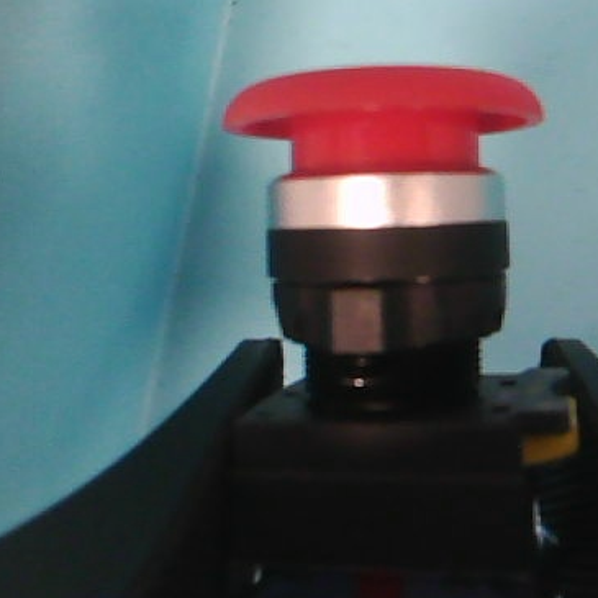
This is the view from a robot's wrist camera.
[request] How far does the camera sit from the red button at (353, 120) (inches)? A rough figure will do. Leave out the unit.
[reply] 4
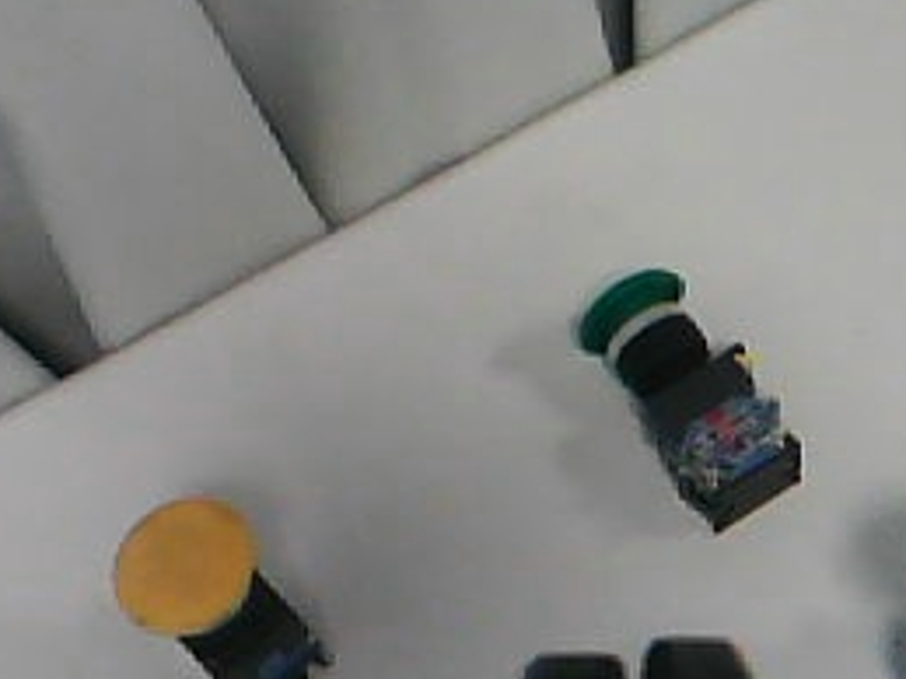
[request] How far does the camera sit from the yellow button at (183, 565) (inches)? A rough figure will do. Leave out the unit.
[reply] 18
